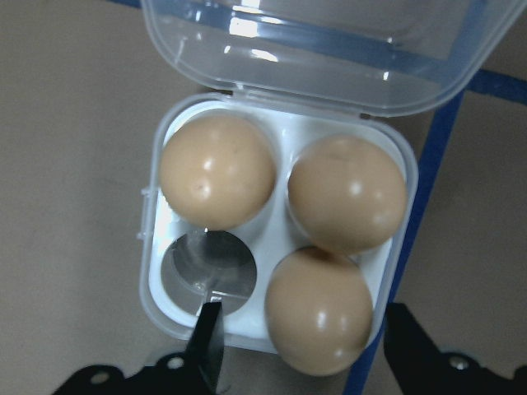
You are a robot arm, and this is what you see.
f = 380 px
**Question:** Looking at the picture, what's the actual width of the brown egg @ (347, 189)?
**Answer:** 4 cm.

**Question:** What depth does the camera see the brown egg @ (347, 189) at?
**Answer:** 13 cm.

